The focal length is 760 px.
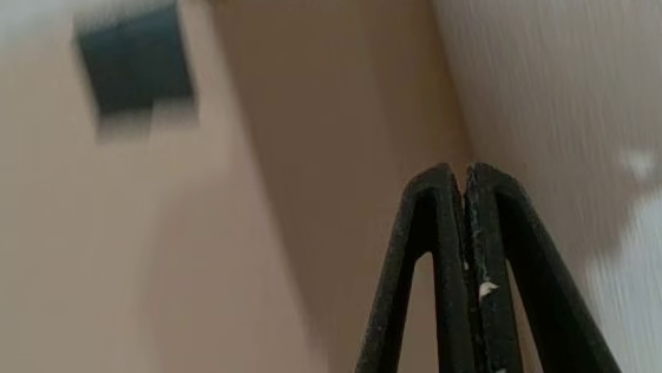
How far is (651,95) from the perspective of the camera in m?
0.235

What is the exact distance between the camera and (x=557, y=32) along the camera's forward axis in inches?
9.48

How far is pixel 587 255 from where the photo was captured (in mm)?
267

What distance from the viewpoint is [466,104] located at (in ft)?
0.864

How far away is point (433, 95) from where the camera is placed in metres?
0.258

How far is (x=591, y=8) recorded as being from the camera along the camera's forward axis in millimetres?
233

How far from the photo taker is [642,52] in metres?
0.231
